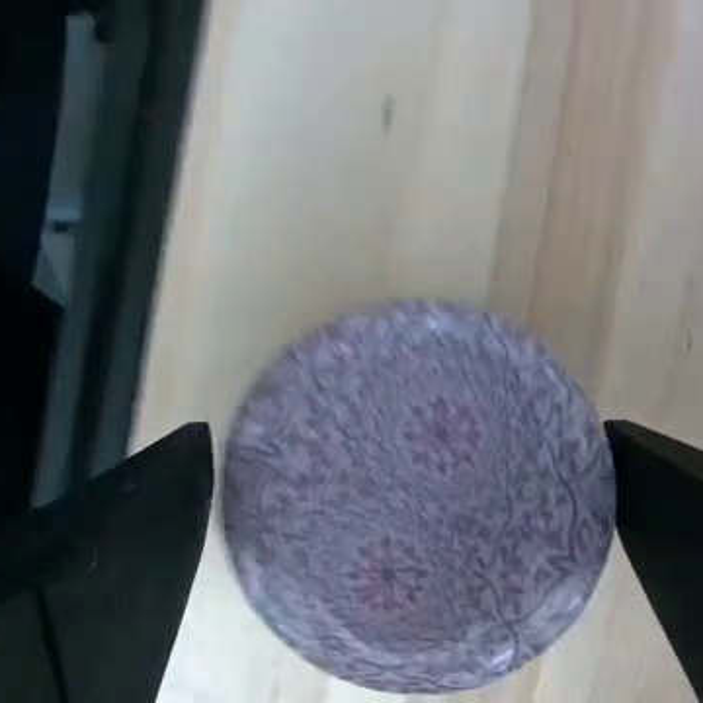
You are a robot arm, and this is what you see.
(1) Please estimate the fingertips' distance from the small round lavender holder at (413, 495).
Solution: approximately 0.7 in
